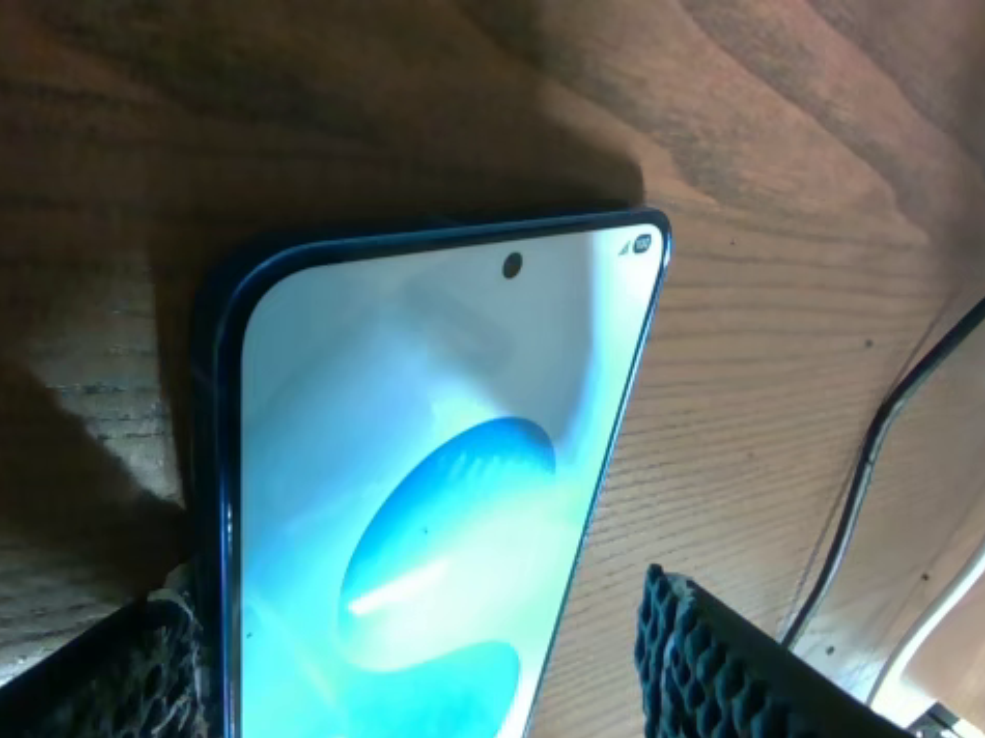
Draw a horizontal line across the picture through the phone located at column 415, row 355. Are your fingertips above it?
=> no
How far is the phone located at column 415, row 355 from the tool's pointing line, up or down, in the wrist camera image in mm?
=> up: 36 millimeters
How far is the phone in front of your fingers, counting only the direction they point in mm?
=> 9 millimeters
